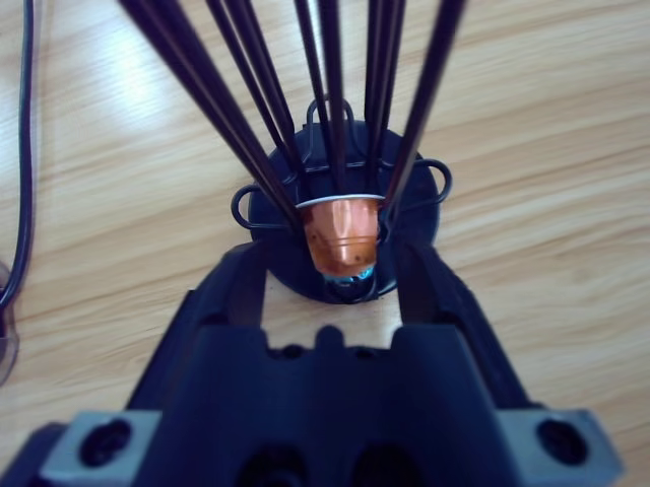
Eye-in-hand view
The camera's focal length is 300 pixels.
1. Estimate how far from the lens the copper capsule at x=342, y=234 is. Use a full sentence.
The depth of the copper capsule at x=342, y=234 is 10.2 centimeters.
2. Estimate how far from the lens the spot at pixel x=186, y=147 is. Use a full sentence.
The depth of the spot at pixel x=186, y=147 is 19.5 centimeters.
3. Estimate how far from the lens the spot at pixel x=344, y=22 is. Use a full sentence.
The depth of the spot at pixel x=344, y=22 is 20.3 centimeters.
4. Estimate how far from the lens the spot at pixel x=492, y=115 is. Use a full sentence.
The depth of the spot at pixel x=492, y=115 is 18.4 centimeters.
